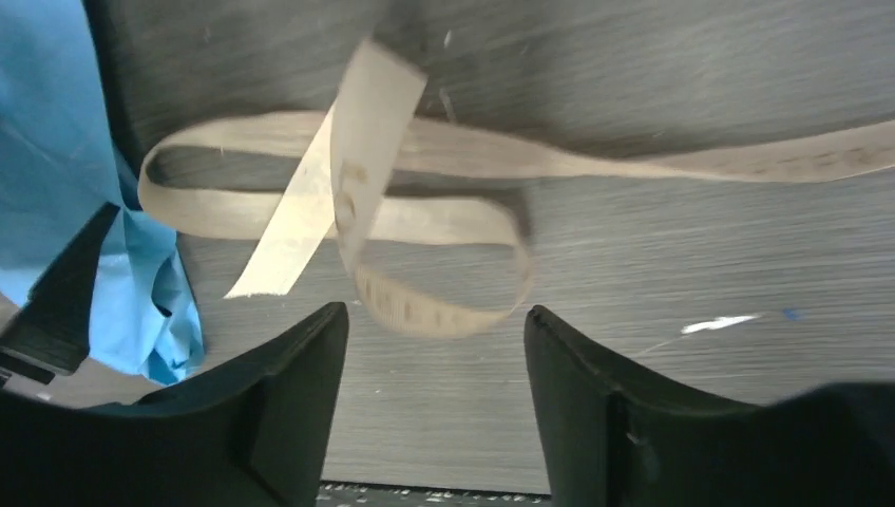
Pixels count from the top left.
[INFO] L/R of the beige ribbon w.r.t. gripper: Left
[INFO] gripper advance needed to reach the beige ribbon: 7.0 centimetres
